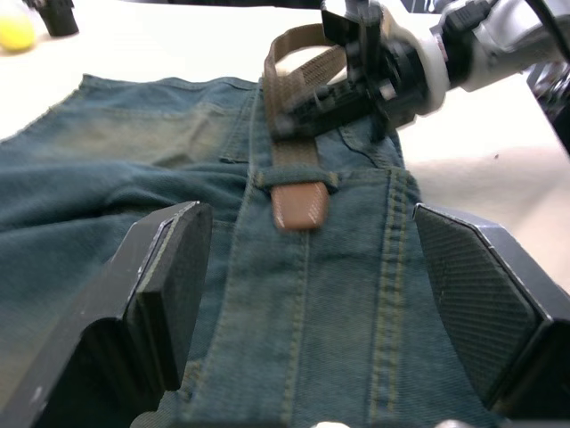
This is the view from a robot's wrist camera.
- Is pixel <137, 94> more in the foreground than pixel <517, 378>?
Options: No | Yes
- No
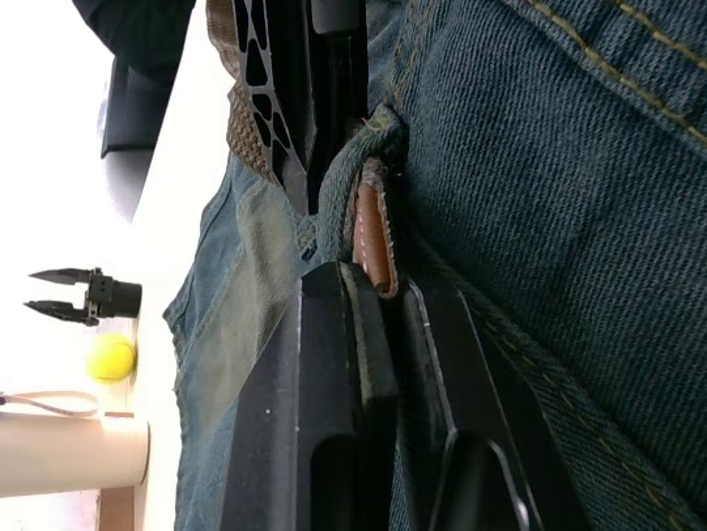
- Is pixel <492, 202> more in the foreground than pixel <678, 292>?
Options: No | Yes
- No
